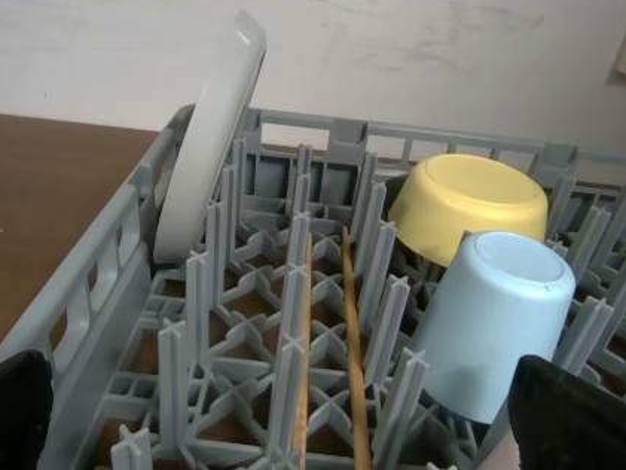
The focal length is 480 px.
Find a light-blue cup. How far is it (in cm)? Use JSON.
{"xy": [492, 322], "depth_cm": 23.5}
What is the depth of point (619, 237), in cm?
42.8
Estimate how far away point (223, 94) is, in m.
0.260
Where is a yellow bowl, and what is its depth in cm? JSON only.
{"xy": [466, 194], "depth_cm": 33.4}
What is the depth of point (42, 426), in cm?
9.3
